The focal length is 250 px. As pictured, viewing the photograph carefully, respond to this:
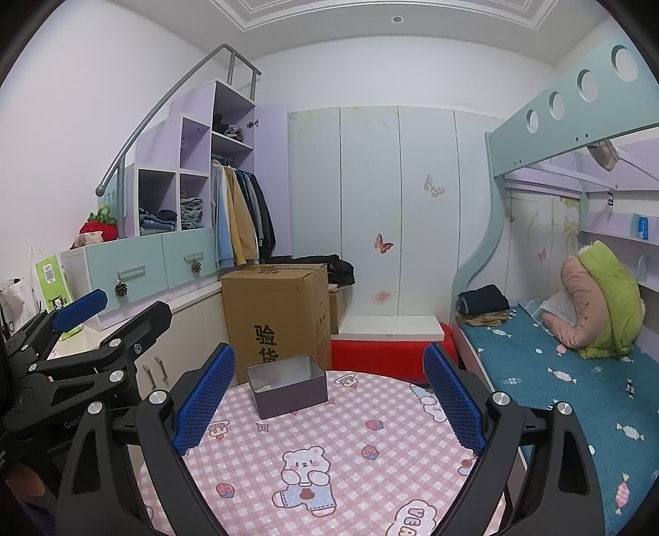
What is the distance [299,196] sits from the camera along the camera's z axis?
1.71 meters

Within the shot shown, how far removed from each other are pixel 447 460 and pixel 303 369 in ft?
1.19

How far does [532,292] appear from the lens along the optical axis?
4.830ft

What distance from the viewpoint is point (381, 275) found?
1716mm

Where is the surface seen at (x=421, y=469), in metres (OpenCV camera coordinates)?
(0.136, 0.290, 0.283)

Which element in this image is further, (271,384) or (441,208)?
(441,208)

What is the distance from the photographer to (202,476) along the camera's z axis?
0.27 metres

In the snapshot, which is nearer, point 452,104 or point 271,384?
point 271,384

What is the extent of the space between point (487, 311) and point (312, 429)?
135.7 cm

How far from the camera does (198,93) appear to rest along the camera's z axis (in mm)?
1097

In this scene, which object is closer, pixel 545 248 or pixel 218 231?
pixel 218 231

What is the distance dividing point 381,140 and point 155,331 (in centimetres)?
174.0

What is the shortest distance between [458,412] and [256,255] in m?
1.43

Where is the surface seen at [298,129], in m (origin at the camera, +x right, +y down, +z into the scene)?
(-0.233, -1.051, 1.604)

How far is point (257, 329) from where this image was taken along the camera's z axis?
1.15 metres

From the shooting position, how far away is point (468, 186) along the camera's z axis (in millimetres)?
1456

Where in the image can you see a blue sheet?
(577, 396)

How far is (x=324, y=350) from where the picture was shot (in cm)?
128.0
